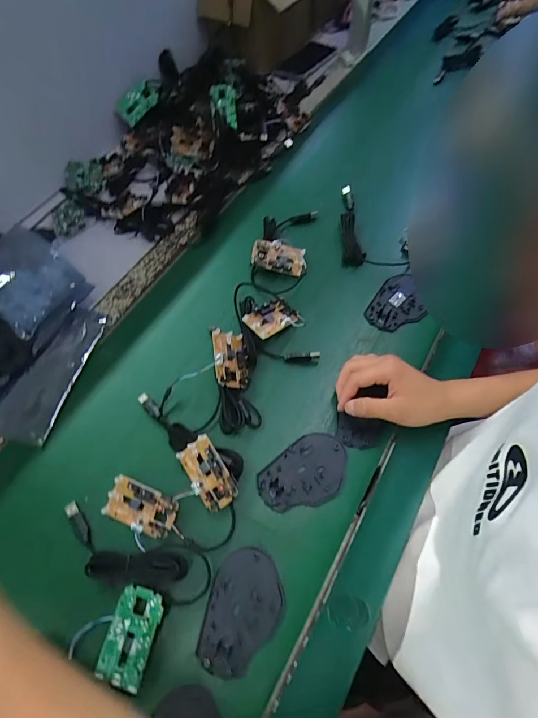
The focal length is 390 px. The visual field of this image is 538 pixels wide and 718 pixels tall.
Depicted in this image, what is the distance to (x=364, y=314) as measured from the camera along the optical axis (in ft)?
1.85

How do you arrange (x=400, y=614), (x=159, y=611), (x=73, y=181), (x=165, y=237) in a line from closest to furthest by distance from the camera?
(x=159, y=611), (x=400, y=614), (x=165, y=237), (x=73, y=181)

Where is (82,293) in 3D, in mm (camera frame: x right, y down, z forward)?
(-276, -97, 581)

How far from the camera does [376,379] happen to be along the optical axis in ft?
1.49

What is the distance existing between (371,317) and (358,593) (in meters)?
0.34

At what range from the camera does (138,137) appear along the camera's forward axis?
0.77 metres

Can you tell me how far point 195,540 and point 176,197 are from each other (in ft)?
1.74

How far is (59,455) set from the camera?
49.4 cm

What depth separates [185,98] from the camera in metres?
0.76

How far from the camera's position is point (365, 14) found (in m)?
0.91

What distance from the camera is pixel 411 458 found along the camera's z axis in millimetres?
464

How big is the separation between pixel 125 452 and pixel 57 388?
12.1cm

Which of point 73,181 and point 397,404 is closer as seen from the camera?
point 397,404

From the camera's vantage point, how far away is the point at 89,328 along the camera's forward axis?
0.56 m

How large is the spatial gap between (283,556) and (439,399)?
24.1 cm

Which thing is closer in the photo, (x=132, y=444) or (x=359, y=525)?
(x=359, y=525)

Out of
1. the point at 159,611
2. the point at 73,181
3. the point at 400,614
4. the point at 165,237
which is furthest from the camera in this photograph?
the point at 73,181

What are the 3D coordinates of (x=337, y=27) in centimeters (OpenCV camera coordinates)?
(17.9, -86.2, 102.0)

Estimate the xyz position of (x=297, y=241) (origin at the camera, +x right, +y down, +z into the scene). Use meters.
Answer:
(0.045, -0.183, 0.611)

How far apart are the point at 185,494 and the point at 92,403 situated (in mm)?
187

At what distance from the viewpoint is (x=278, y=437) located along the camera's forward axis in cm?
48.0

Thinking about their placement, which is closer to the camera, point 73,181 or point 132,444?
point 132,444

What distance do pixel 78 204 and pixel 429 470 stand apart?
27.84 inches
